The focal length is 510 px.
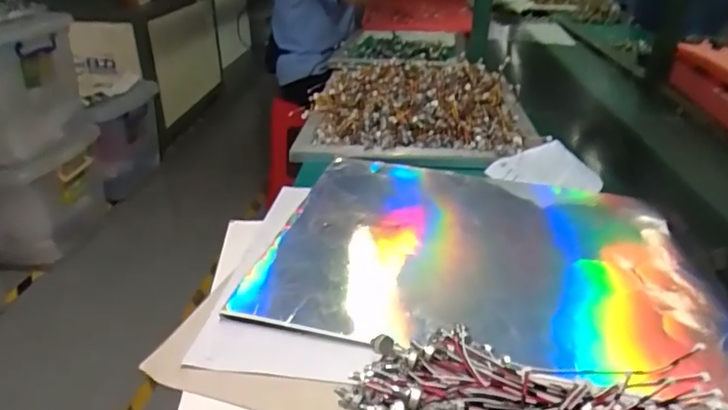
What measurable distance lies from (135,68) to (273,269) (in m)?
1.94

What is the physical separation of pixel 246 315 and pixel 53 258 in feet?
5.05

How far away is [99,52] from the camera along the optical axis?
7.142 feet

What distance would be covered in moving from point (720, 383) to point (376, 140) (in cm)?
54.6

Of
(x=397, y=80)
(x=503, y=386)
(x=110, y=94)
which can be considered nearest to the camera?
(x=503, y=386)

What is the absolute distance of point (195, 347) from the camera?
45.3 centimetres

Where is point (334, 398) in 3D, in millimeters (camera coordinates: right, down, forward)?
(-24, 155, 405)

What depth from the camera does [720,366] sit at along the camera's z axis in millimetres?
442

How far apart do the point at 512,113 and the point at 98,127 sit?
1592 millimetres

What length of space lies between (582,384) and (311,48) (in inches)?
58.91

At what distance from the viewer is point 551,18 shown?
1.89 m

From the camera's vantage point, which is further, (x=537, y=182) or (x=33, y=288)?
(x=33, y=288)

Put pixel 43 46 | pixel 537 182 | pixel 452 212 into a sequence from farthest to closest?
1. pixel 43 46
2. pixel 537 182
3. pixel 452 212

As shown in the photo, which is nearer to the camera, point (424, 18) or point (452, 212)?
point (452, 212)

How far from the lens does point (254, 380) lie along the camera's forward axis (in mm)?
431

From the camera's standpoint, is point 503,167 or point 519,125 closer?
point 503,167

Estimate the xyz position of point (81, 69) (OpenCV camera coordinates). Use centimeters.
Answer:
(-124.1, -59.4, 222.9)

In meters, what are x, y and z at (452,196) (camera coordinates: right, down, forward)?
(0.125, -0.012, 0.721)

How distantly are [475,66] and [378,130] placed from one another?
0.31 meters

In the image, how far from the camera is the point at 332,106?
37.85 inches

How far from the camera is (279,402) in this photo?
16.24 inches

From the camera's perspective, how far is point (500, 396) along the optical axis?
368 mm

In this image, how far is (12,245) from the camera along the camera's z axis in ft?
5.48
